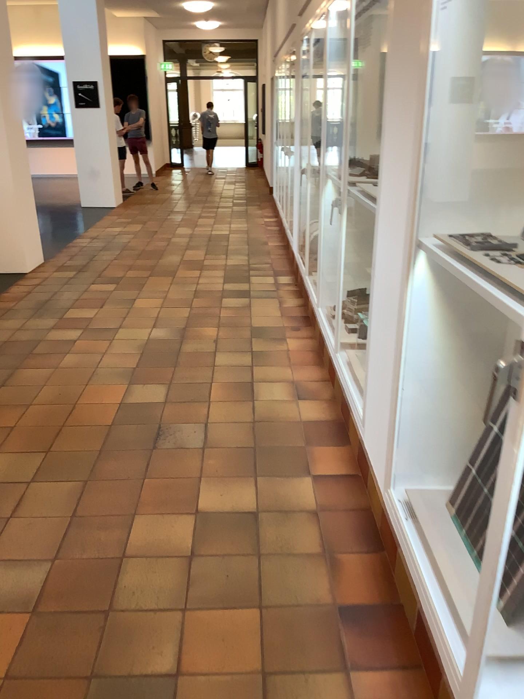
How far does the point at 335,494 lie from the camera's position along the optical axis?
253 centimetres

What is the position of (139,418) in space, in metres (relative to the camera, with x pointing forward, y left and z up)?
(3.18, 0.66, -0.41)

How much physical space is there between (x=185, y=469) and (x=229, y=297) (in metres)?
2.46

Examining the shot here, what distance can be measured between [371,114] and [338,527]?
2.66 metres

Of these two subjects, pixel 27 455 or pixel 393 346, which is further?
pixel 27 455

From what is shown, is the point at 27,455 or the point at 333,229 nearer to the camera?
the point at 27,455

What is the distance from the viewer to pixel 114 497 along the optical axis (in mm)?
2510

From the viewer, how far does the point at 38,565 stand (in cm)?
213

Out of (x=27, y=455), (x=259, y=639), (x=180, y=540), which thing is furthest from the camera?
(x=27, y=455)

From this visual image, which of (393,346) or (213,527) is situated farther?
(213,527)

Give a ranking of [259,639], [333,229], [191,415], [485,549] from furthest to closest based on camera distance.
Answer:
[333,229] → [191,415] → [259,639] → [485,549]

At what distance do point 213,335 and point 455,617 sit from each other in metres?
2.87

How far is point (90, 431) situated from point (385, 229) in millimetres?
1881

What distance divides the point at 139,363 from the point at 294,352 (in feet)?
3.44

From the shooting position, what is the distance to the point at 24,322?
4492 mm

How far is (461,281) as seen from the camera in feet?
5.08

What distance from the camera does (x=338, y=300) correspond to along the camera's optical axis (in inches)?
165

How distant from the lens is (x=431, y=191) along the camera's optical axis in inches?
74.7

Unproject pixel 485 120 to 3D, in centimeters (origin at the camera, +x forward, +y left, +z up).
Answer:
(174, -67, 66)

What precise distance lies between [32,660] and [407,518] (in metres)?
1.29

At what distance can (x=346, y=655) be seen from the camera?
176cm

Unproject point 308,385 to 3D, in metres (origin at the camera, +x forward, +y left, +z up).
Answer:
(3.55, -0.29, -0.26)

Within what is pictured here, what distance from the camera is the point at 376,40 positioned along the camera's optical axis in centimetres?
361
